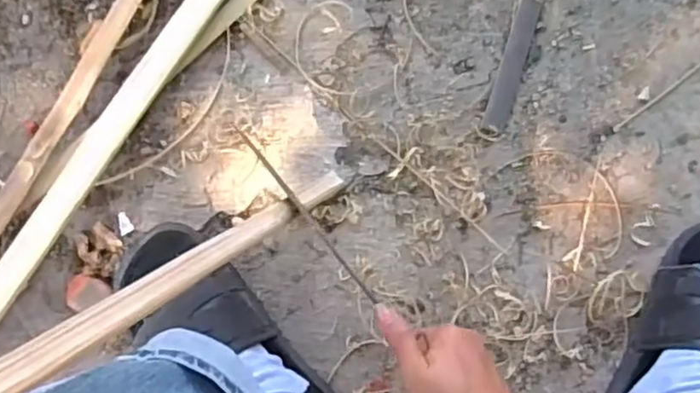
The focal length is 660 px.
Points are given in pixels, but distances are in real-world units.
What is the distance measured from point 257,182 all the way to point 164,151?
9.5 centimetres

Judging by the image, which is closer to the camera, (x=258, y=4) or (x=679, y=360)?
(x=679, y=360)

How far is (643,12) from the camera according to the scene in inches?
27.68

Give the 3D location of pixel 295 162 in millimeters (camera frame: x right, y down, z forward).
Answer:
(-54, -34, 672)

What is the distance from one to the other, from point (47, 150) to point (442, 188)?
0.38m

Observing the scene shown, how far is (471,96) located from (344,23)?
152 mm

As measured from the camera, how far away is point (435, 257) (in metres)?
0.67

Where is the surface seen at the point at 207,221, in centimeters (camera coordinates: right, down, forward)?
(-13.9, 2.5, 66.2)

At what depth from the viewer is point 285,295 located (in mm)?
662

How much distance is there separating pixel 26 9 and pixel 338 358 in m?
0.46

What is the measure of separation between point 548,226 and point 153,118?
1.363 feet

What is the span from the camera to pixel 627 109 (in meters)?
0.69

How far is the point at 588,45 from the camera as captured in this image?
70.2 centimetres

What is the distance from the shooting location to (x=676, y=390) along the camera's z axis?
56.6 centimetres

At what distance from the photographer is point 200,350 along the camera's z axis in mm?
515

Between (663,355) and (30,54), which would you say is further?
(30,54)

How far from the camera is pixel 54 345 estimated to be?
1.097 feet

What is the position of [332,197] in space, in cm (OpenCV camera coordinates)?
(-1.7, 0.1, 66.3)

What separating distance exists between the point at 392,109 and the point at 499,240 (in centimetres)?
17.5

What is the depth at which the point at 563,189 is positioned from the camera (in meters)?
0.69
